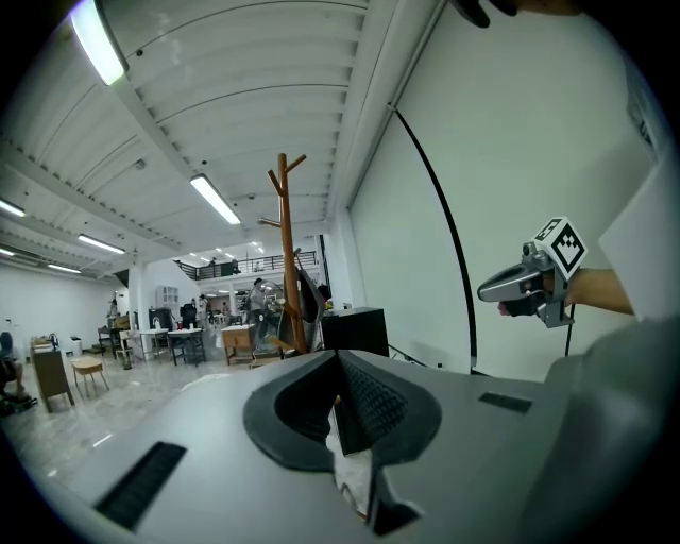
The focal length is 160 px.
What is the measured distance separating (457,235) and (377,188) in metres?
1.086

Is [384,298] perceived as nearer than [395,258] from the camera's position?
No

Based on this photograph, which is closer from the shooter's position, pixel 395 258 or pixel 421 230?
pixel 421 230

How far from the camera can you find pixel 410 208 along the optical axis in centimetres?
113.0

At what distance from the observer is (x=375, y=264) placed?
6.363ft

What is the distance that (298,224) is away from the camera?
11.608 ft

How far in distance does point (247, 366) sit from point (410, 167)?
387.5 cm

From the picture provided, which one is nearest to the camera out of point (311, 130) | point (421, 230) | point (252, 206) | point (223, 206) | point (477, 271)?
point (477, 271)

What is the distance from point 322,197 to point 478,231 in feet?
8.453

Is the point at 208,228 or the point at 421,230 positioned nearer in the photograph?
the point at 421,230

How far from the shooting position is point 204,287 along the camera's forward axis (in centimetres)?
410.7

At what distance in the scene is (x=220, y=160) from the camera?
1436mm

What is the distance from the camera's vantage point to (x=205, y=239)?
10.437ft

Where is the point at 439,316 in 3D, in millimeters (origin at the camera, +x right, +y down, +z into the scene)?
(694, 302, 973)

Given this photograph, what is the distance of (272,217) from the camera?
305.4cm

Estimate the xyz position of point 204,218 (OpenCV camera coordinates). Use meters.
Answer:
(-2.514, -1.016, 2.428)

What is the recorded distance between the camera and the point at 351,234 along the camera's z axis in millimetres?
2566

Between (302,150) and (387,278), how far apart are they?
6.007 ft

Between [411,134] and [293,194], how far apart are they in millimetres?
2077

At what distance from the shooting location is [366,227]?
6.751 feet

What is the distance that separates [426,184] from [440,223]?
0.291 metres

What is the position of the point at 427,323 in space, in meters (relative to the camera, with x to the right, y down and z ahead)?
(0.684, 0.394, 1.102)

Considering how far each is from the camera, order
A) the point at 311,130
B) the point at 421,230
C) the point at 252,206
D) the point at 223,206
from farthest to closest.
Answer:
1. the point at 252,206
2. the point at 223,206
3. the point at 311,130
4. the point at 421,230
